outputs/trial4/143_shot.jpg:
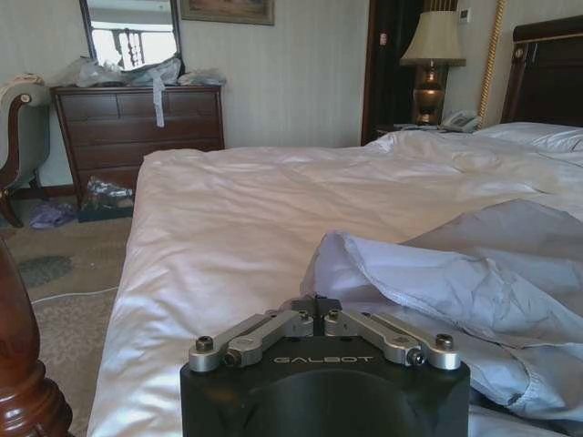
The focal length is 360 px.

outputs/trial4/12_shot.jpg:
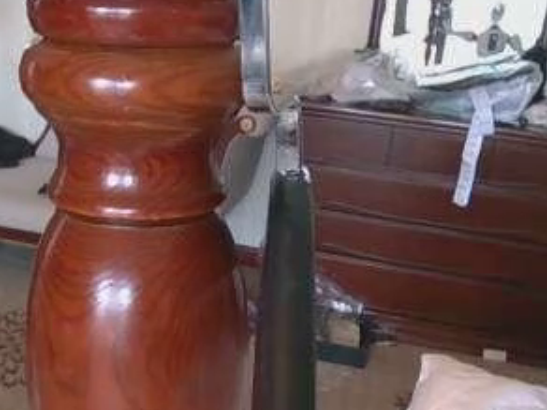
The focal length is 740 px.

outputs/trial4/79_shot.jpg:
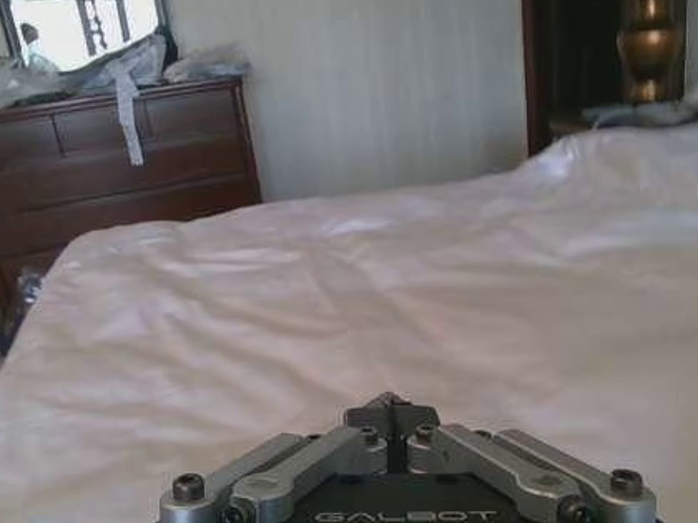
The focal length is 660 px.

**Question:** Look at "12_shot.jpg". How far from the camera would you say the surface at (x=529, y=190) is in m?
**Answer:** 2.75

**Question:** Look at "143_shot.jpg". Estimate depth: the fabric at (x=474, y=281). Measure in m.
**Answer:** 0.35

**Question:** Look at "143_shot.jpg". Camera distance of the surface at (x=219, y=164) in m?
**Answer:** 1.34

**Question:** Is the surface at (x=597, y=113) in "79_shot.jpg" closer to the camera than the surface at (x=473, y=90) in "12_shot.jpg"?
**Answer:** yep

